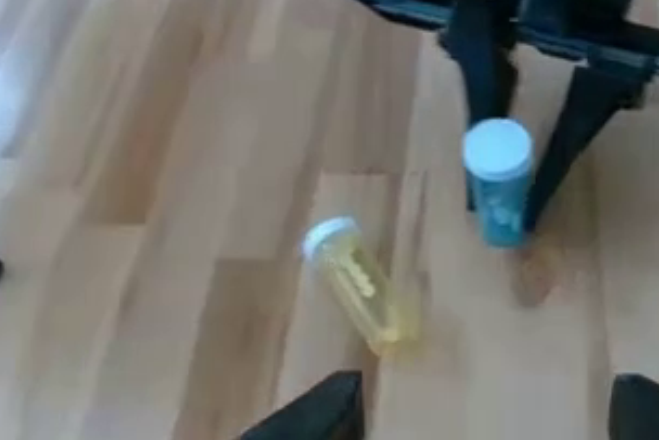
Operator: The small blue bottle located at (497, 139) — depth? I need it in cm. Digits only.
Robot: 27.6
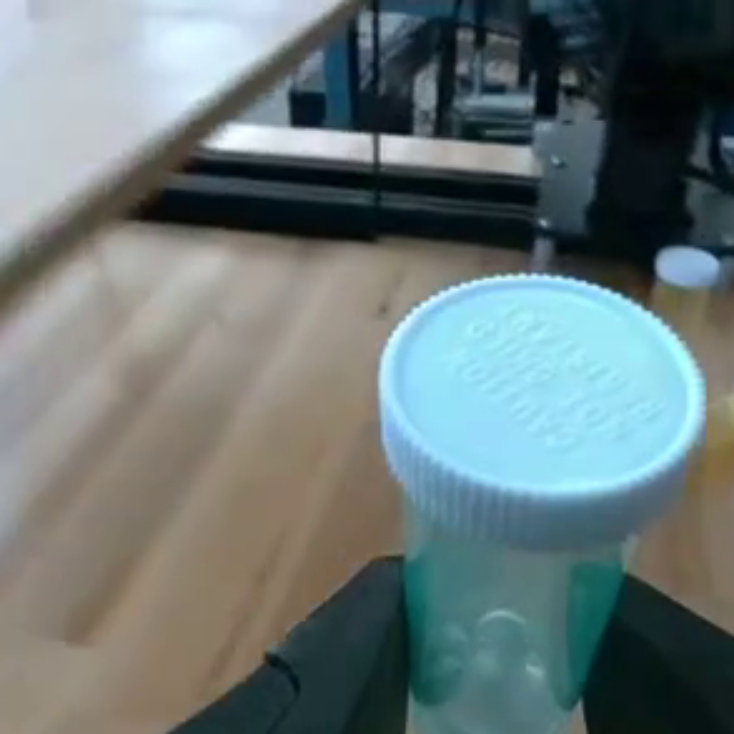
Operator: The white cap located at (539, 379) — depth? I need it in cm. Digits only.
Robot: 7.0
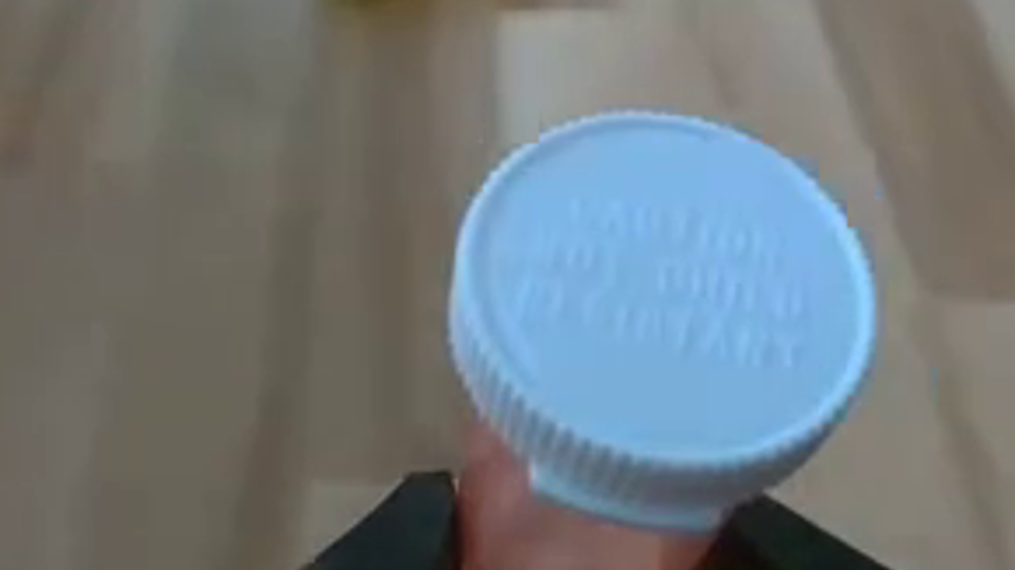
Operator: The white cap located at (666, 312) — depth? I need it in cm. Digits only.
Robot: 7.3
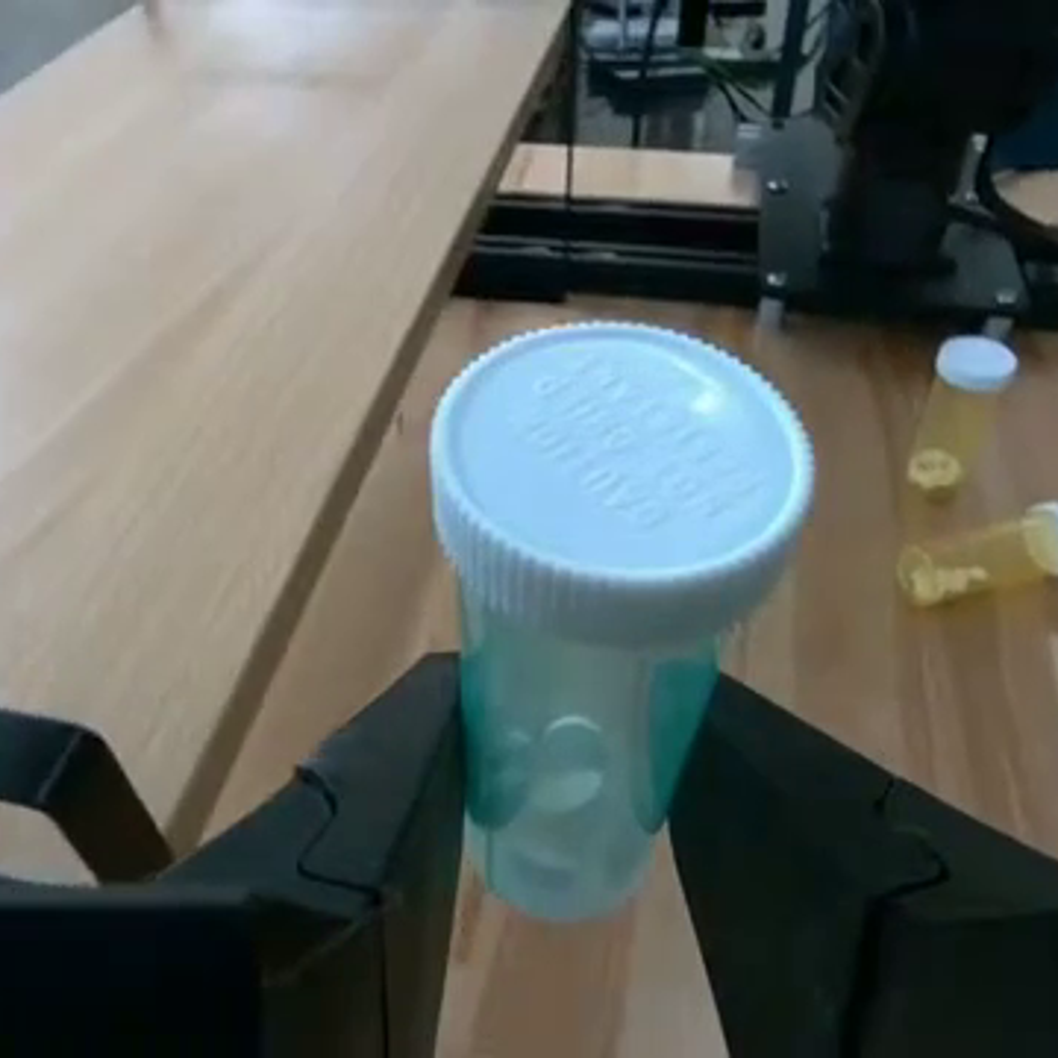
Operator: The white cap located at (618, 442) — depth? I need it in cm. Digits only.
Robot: 7.0
